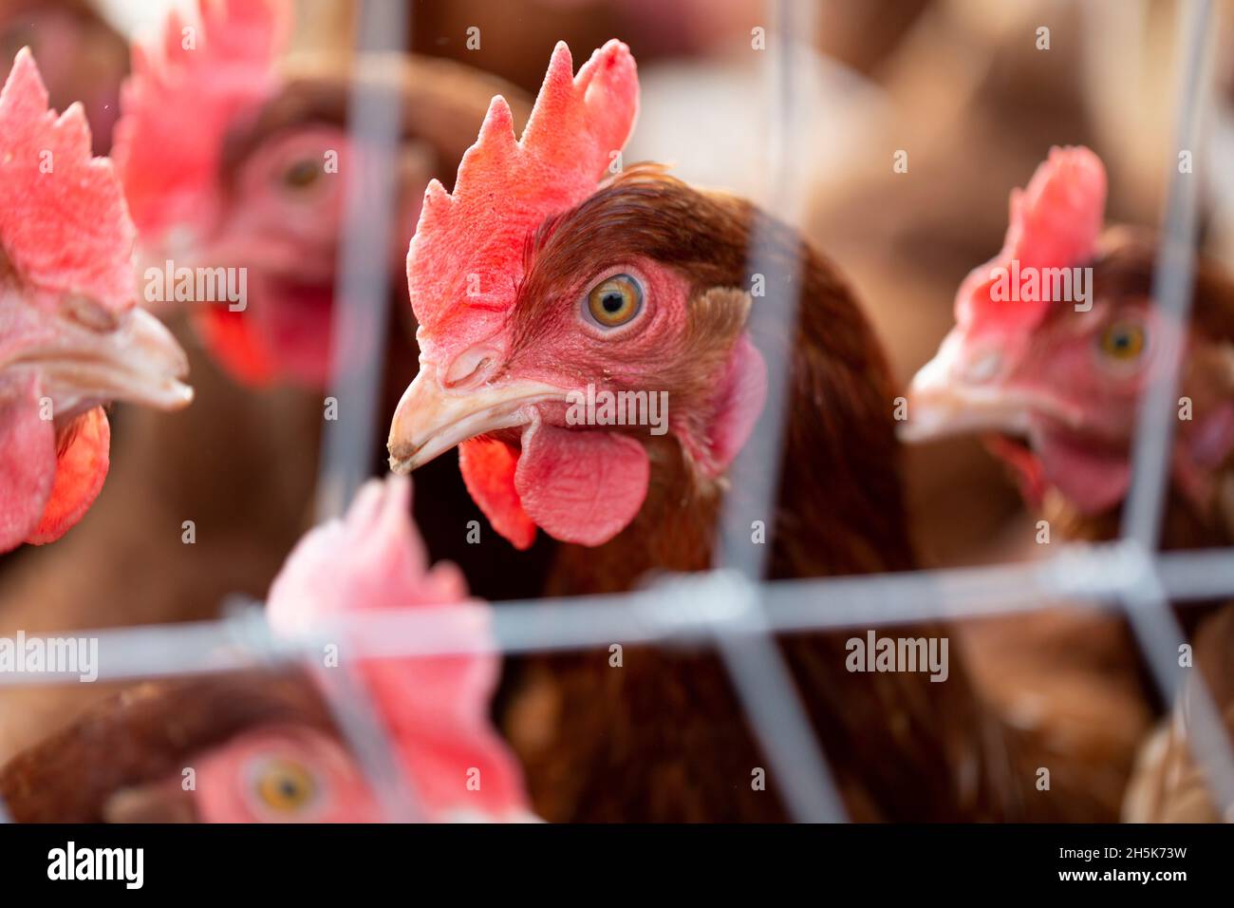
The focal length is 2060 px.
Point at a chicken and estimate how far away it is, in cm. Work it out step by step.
Position in the image: (666, 492)
Edges: (488, 115), (851, 813)
Apparent size = sqrt((851 - 488)^2 + (813 - 115)^2) = 787 px
Physical size ≈ 13.5 cm
Depth = focal length * physical size / apparent size = 2060 * 13.5 / 787 = 35.3 cm
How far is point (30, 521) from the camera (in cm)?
33.9
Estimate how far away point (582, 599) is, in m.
0.41
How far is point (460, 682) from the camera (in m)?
0.42
